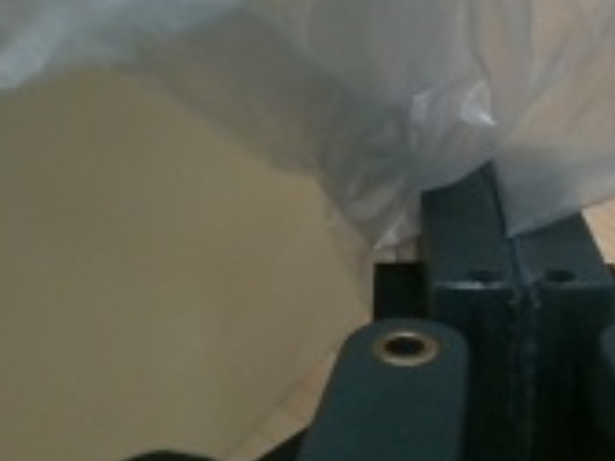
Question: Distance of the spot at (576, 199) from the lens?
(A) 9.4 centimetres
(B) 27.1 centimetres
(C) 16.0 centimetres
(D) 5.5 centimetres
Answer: (A)

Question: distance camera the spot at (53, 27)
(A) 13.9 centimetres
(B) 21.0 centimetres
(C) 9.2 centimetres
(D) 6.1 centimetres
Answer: (C)

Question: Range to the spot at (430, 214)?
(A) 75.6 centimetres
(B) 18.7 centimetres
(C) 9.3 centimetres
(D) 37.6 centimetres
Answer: (C)

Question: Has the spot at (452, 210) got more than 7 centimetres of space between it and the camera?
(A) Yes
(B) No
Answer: (A)

